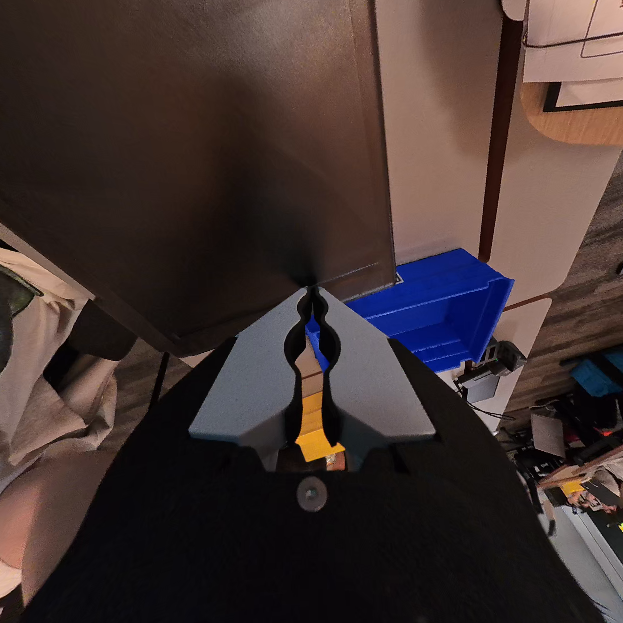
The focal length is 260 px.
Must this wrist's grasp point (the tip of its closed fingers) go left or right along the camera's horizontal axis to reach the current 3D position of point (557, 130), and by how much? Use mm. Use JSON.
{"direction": "right", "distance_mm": 198}

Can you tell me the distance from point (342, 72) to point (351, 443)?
0.395 ft

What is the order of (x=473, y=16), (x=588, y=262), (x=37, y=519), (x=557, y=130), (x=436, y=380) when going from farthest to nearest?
(x=588, y=262) > (x=37, y=519) > (x=473, y=16) > (x=557, y=130) > (x=436, y=380)

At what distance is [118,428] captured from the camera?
2079 mm

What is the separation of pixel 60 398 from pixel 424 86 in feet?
2.52

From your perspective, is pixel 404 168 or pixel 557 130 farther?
pixel 404 168

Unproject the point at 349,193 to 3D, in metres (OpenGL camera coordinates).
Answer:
(0.018, 0.055, -0.120)

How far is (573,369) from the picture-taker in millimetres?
2609

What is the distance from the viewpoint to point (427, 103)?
0.28 metres

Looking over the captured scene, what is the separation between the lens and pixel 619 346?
2.46m

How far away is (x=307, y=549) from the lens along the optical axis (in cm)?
4.3

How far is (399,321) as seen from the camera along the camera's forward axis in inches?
21.13

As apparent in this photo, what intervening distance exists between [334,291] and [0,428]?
0.52 metres

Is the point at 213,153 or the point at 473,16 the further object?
the point at 473,16

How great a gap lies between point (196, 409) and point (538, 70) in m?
0.30

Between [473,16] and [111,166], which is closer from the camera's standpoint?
[111,166]

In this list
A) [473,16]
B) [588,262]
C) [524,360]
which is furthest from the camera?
[588,262]

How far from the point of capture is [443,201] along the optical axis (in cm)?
36.3

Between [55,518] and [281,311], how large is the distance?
0.41 m

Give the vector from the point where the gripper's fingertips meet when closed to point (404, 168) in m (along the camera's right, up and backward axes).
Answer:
(0.115, 0.162, -0.171)

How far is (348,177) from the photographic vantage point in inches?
4.55

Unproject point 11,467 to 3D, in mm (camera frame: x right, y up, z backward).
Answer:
(-440, -229, -384)

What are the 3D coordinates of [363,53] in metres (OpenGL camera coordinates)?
(0.017, 0.087, -0.088)

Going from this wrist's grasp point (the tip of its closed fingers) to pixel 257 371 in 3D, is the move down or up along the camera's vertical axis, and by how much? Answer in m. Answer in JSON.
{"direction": "down", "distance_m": 0.033}

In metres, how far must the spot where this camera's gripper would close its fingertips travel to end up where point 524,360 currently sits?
0.72

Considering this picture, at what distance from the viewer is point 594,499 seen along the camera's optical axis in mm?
4058
